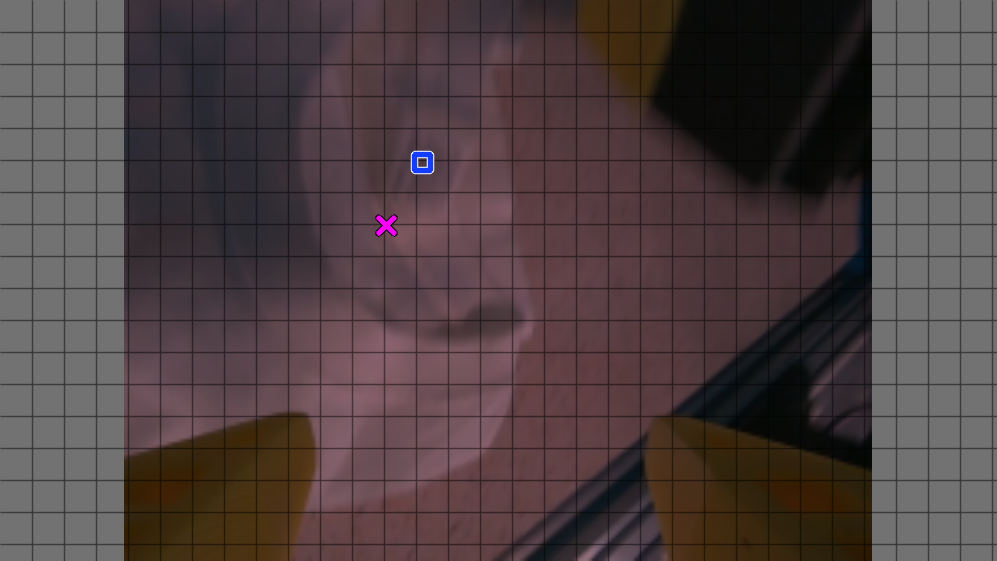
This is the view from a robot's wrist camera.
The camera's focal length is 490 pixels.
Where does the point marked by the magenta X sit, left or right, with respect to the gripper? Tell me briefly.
Left, that's it.
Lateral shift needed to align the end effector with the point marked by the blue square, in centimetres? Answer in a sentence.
It's 2.3cm to the left.
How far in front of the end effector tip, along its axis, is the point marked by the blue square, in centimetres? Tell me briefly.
Looks like 11.8cm.
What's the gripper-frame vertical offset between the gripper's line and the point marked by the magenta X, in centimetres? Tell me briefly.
0.2cm up.
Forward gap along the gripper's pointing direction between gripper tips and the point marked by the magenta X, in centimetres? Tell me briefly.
About 10.0cm, forward only.
